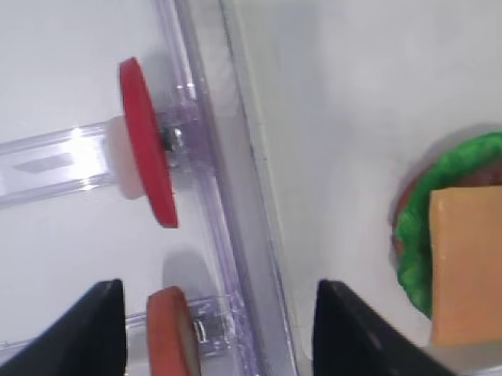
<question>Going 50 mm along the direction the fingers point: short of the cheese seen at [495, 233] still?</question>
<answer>Yes</answer>
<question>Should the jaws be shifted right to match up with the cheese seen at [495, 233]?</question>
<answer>Yes</answer>
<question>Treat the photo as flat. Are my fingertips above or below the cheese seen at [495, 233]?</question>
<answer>Below</answer>
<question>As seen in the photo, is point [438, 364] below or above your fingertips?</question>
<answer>Below</answer>
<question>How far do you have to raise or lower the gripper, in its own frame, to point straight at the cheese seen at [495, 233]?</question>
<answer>Down 49 mm</answer>
